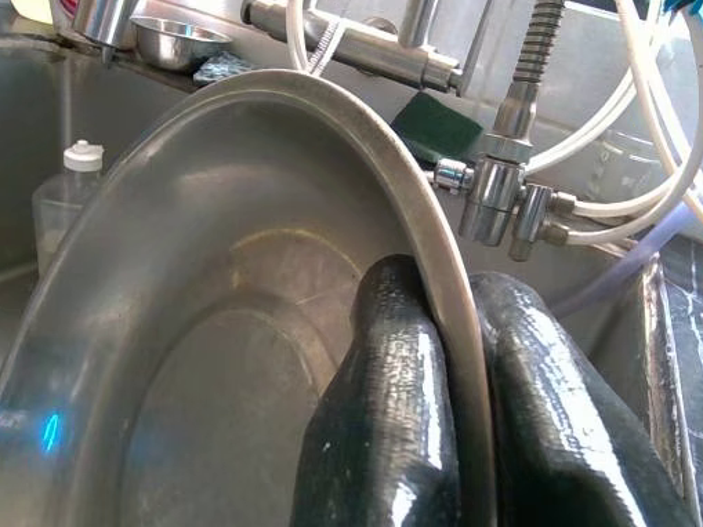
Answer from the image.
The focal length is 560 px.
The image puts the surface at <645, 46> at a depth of 308 mm.
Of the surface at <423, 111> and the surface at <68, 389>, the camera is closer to the surface at <68, 389>.
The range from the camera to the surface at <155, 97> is 492 mm.
